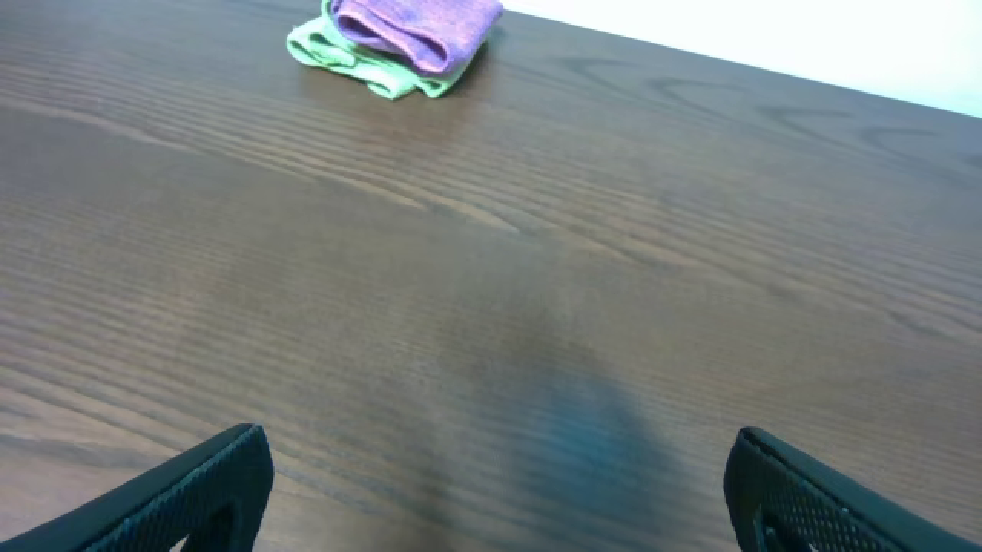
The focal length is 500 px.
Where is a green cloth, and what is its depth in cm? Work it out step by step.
Location: (318, 46)
Edges: (301, 25), (444, 92)
Size in the image = √((444 - 301)² + (92 - 25)²) = 158 px
Actual size ≈ 12.7 cm
Depth = focal length × actual size / size in the image = 500 × 12.7 / 158 = 40.2 cm
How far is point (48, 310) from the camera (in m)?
0.236
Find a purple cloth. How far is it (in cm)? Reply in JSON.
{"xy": [431, 31], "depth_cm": 37.1}
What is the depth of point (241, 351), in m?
0.236
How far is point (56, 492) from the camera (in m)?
0.188
